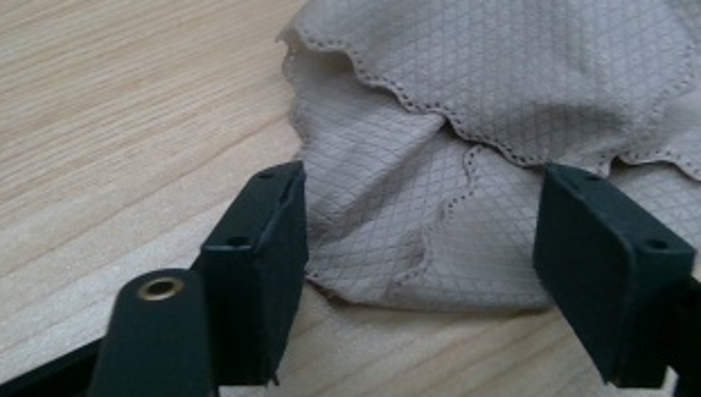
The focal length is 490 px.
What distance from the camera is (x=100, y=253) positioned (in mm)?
113

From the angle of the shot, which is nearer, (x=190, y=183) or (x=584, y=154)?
(x=584, y=154)

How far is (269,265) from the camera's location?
0.071 meters

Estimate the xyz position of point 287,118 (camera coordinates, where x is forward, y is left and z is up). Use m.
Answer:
(0.125, 0.016, 0.020)

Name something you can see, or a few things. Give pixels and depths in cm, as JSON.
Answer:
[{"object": "cloth", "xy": [506, 48], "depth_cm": 10.0}]

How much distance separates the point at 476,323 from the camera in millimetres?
98

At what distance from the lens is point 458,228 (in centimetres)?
9.6

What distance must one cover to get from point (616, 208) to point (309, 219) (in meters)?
0.054

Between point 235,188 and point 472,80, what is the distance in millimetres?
61

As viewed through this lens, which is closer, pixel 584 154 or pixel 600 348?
pixel 600 348

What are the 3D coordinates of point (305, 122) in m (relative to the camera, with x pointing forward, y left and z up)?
(0.112, 0.010, 0.017)

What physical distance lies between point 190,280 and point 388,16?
6.7cm

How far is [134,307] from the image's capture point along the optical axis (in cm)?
6.3

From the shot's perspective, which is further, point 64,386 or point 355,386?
point 355,386

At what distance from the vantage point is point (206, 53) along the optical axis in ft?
0.465

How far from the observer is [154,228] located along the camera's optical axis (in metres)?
0.116

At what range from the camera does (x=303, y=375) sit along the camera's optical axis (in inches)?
3.90

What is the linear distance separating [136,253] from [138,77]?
54mm
